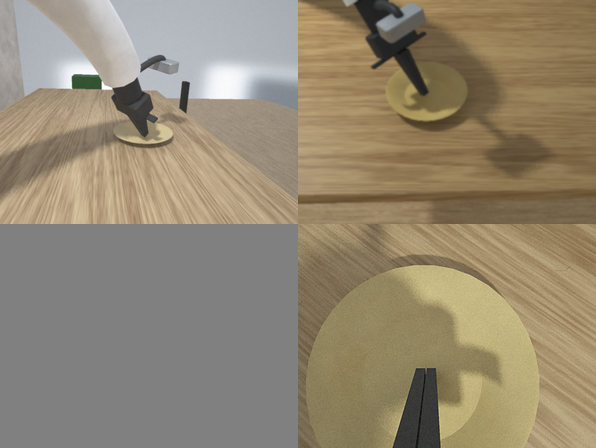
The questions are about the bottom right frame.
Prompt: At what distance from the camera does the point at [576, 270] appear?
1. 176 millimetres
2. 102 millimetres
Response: 1

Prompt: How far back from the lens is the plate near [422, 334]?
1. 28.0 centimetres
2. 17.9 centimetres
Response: 2

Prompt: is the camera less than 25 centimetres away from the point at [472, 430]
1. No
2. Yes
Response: 2

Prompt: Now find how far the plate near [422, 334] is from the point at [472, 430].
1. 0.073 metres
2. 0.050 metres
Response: 1

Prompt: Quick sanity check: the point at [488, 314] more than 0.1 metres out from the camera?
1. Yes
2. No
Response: 1

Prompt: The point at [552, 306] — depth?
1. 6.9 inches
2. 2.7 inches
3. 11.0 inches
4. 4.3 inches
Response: 1

